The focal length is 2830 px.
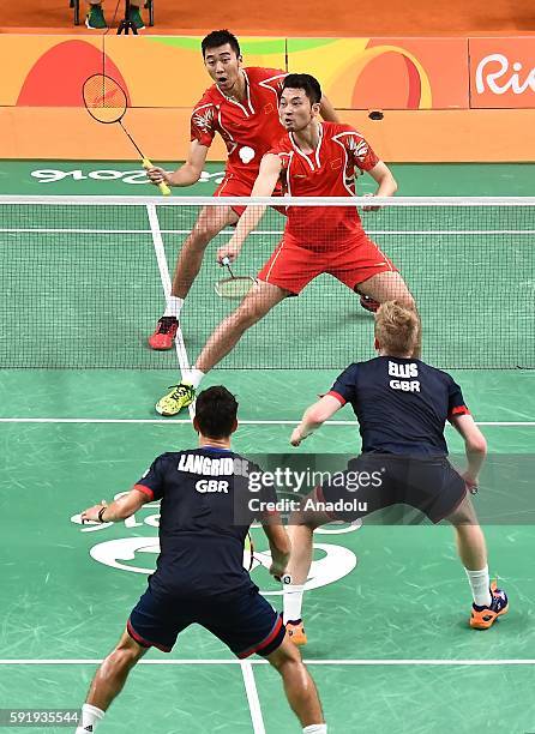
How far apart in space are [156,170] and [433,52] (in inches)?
442

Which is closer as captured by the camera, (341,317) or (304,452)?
(304,452)

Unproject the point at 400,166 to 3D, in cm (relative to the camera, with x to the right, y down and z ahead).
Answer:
(136, -207, 2911)

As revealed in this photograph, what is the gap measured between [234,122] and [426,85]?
31.7 feet

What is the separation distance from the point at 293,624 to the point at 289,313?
883cm

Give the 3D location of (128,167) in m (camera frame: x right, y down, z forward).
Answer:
(-1.42, -2.05, 29.05)

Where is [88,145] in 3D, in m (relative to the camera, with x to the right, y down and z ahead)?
(-1.85, -2.28, 29.20)

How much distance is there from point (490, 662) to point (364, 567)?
1961 millimetres

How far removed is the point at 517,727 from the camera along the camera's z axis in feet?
40.9

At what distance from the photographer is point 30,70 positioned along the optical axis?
29294 mm

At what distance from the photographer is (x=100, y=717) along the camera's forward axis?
38.3ft

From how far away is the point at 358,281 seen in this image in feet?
61.0

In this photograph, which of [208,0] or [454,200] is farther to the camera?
[208,0]

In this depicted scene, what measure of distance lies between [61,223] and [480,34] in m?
10.0

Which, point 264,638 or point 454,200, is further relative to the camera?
point 454,200

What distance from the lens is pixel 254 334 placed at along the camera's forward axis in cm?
2155

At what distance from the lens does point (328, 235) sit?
729 inches

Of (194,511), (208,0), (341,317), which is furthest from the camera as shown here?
(208,0)

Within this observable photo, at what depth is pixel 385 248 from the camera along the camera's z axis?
79.9 feet

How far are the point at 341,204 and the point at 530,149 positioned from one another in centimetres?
1173

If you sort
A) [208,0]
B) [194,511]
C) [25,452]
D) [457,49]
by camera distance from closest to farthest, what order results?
1. [194,511]
2. [25,452]
3. [457,49]
4. [208,0]

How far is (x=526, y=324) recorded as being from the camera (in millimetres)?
21824

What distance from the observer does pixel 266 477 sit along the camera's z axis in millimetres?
12563
